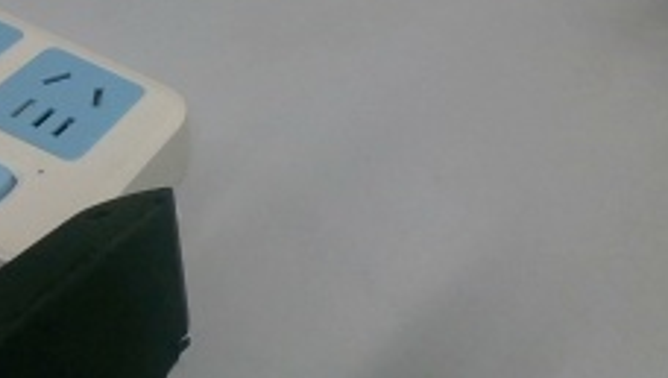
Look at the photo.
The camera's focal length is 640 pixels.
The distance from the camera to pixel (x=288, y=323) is 20.0 centimetres.
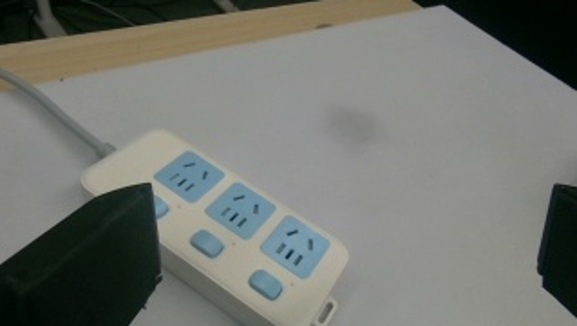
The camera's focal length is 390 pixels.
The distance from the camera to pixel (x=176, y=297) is 23.5 centimetres.
